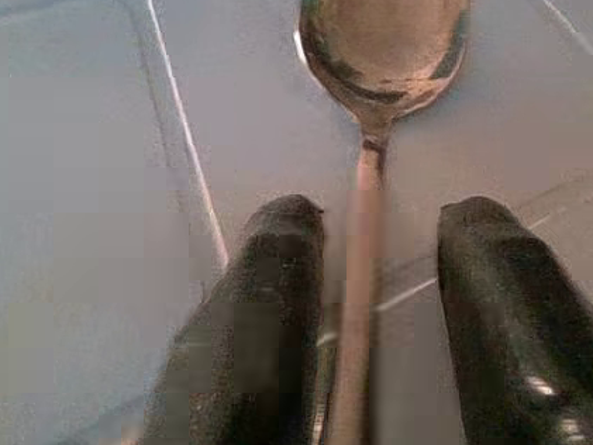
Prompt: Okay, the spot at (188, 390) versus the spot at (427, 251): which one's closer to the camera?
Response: The spot at (188, 390), it seems.

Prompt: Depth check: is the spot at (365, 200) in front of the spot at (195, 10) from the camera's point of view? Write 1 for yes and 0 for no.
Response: 1

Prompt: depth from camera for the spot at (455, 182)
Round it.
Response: Around 12 cm.

